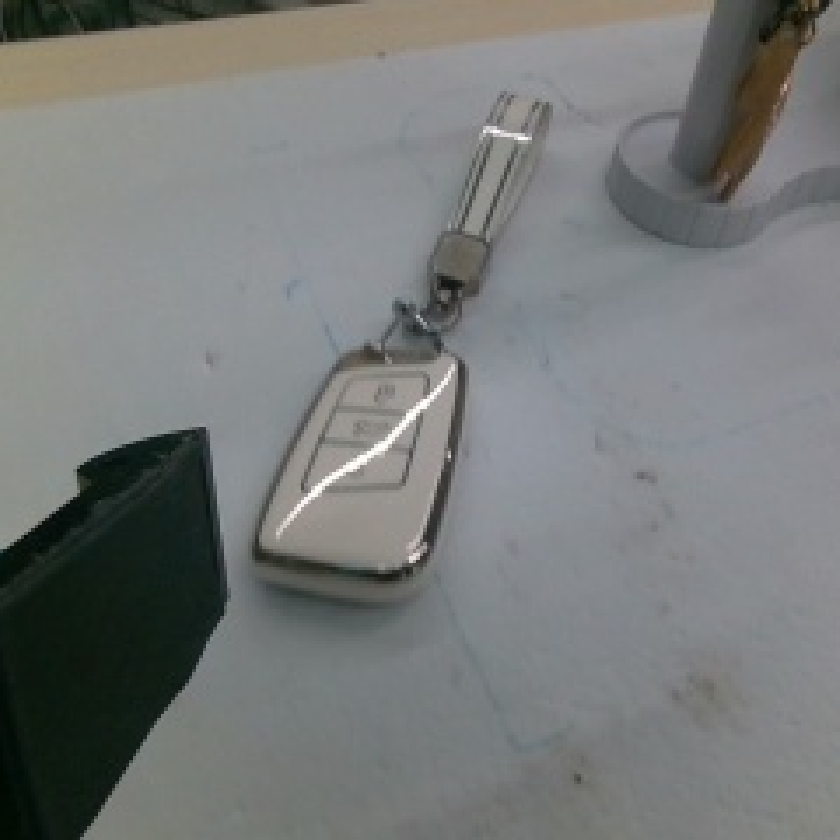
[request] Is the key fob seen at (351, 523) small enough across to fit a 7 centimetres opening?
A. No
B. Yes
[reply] B.
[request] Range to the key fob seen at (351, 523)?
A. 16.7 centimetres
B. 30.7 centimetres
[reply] A.
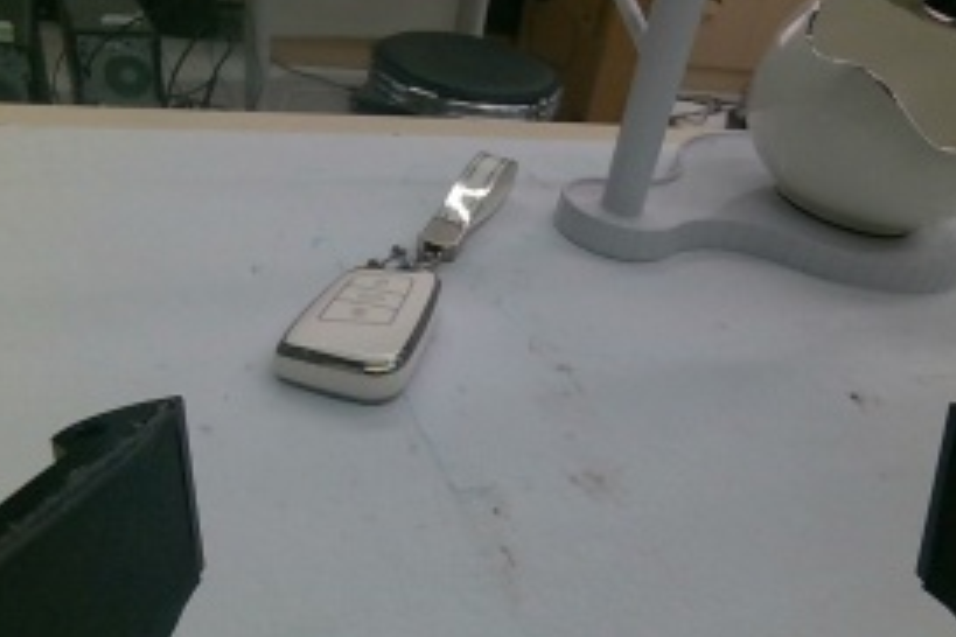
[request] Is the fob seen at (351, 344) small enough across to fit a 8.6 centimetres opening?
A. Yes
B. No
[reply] A.
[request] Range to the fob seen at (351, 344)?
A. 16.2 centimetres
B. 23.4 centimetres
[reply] B.
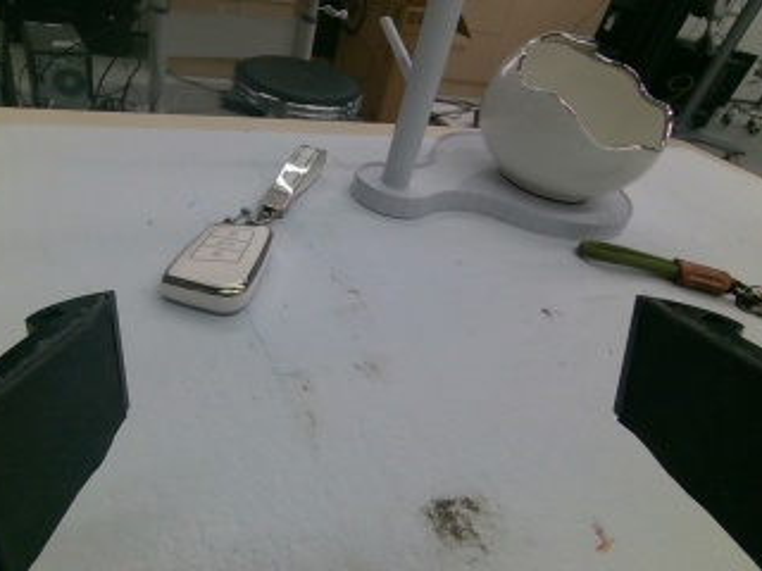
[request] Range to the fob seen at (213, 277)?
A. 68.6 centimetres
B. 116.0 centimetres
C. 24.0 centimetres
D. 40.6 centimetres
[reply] C.
